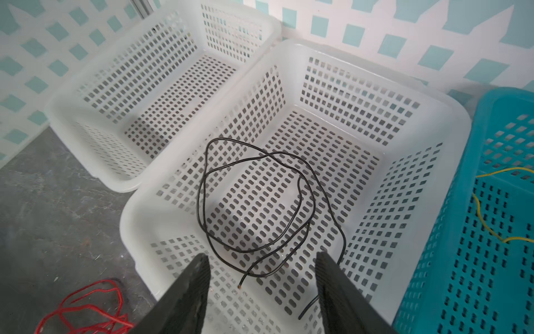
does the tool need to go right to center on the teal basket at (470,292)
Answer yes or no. yes
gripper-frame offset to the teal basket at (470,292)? right: 0.254 meters / down: 0.149 meters / forward: 0.078 meters
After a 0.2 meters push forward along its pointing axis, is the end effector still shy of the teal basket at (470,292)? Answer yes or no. no
